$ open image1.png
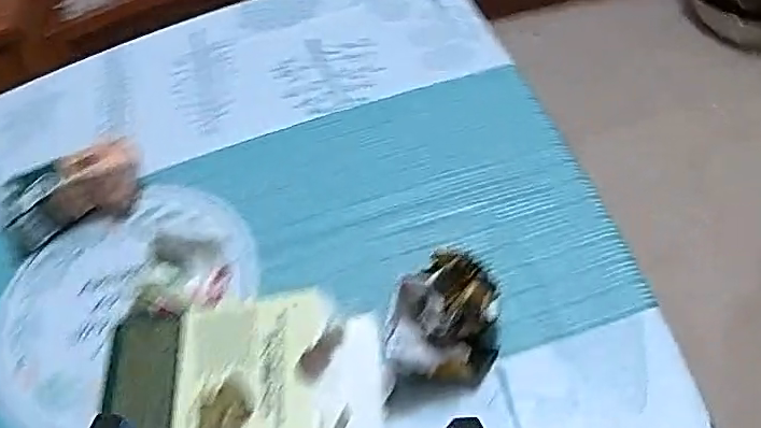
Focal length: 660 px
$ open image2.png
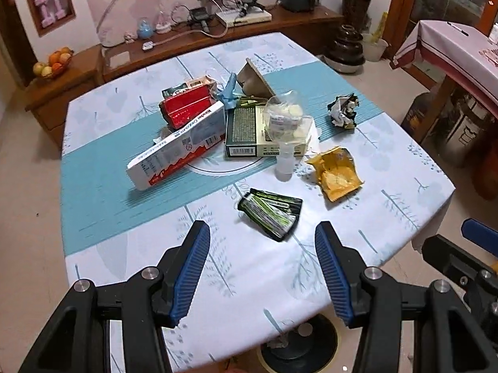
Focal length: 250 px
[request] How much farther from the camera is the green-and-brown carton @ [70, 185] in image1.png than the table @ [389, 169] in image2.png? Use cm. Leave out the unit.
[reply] 9.1
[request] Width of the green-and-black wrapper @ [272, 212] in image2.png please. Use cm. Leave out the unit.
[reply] 5.8
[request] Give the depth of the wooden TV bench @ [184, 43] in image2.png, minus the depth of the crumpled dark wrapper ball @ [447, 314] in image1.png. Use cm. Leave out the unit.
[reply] 105.2
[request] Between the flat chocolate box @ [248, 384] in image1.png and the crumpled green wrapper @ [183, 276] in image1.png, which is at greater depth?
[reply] crumpled green wrapper
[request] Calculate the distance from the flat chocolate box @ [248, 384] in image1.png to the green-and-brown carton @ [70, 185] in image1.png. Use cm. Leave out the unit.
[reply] 23.6
